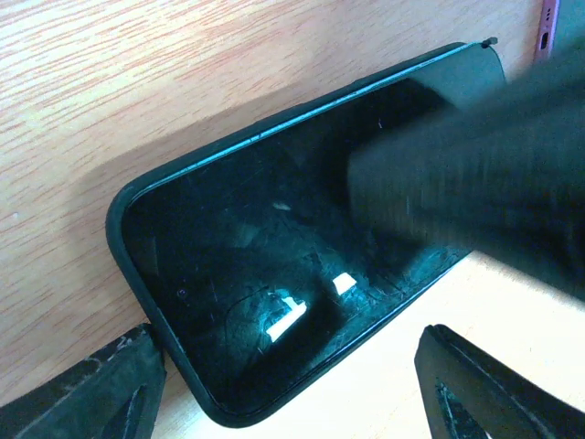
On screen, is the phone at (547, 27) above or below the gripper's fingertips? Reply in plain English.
The phone at (547, 27) appears above the gripper's fingertips in the picture.
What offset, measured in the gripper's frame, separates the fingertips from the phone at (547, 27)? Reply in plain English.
Approximately 12.5 centimeters to the right, 7.9 centimeters up and 13.0 centimeters forward.
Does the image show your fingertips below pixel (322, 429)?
No.
